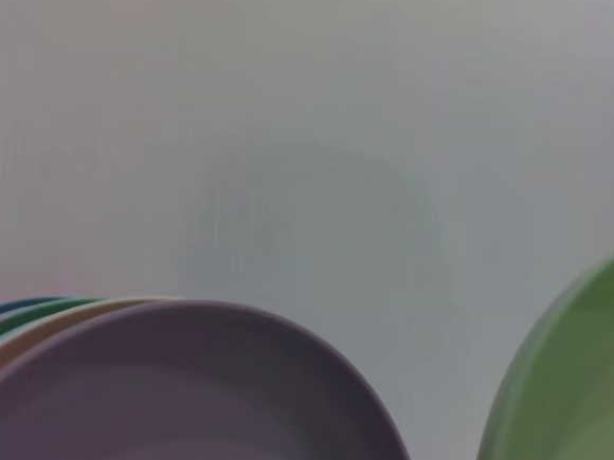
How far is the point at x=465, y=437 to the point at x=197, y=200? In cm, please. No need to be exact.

23 cm

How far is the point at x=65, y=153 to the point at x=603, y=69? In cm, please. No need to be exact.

38 cm

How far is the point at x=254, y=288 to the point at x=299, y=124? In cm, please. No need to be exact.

11 cm

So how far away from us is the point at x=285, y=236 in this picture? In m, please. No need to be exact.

0.41 m

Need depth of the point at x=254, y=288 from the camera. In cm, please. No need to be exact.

40 cm

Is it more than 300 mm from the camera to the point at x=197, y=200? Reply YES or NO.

YES

